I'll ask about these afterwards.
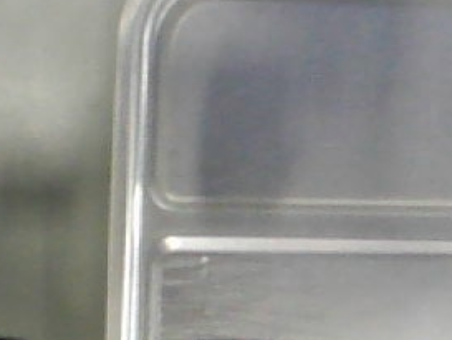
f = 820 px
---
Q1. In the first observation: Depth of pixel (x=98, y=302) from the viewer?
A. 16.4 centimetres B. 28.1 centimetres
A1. A

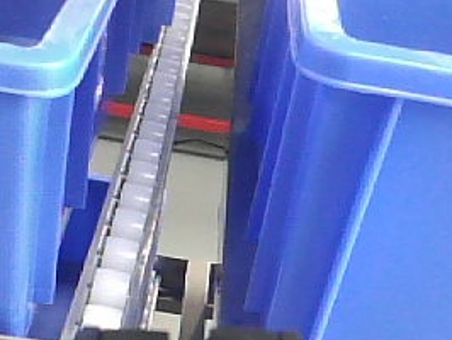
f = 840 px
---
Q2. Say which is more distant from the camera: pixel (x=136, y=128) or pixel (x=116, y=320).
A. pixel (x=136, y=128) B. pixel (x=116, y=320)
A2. A

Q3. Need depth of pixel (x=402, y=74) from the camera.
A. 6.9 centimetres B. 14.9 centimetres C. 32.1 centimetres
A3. C

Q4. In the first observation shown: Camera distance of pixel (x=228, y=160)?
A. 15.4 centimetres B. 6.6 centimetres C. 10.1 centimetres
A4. A

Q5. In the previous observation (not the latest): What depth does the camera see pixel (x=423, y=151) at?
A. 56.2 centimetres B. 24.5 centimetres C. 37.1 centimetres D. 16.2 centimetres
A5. D

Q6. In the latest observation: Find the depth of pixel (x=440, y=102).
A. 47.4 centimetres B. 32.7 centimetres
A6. B

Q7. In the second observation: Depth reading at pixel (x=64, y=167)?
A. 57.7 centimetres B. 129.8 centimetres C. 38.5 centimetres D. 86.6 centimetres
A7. C

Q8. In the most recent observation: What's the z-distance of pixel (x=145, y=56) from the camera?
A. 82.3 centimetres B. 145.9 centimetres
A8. A

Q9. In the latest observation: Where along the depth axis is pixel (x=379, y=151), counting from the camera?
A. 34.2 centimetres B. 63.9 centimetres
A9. A

